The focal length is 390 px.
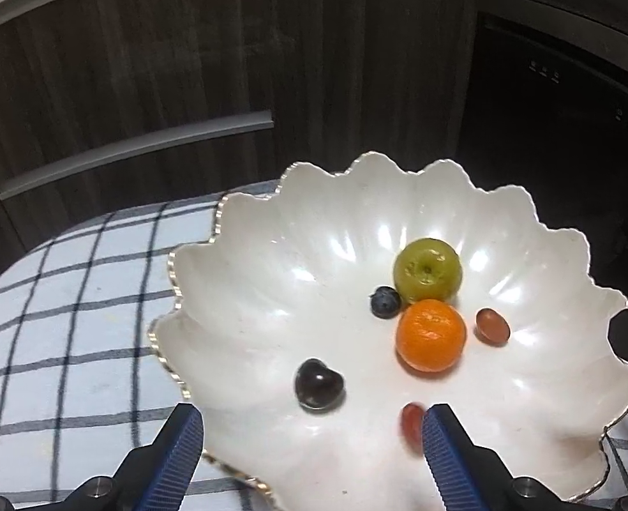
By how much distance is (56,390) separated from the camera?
0.226 m

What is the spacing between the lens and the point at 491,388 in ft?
0.719

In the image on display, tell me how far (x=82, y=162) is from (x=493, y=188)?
81.5 cm

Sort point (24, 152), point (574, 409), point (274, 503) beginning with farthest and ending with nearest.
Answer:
point (24, 152) → point (574, 409) → point (274, 503)

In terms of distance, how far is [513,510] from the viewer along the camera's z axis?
0.062 m

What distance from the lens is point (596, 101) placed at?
16.69 inches

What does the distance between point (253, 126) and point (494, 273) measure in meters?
0.572

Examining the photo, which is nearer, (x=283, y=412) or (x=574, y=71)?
(x=283, y=412)

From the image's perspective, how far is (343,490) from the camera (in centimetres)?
17.0

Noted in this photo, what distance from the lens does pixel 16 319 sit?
10.71 inches

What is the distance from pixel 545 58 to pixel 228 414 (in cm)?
66.1

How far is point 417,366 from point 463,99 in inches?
28.21

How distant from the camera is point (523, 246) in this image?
267 mm

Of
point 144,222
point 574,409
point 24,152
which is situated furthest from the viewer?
point 24,152

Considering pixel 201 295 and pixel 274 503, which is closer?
pixel 274 503

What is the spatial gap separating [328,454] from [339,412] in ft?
0.091

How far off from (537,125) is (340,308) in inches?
21.05

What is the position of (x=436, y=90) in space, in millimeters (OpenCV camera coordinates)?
(260, -363, 766)

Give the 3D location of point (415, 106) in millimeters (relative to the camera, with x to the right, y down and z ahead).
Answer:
(216, -326, 783)

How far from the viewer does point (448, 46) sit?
70.0cm

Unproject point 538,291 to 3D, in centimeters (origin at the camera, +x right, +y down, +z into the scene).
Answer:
(16.3, 2.1, 24.9)

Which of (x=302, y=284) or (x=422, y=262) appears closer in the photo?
(x=422, y=262)

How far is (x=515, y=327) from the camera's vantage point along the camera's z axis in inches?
9.80
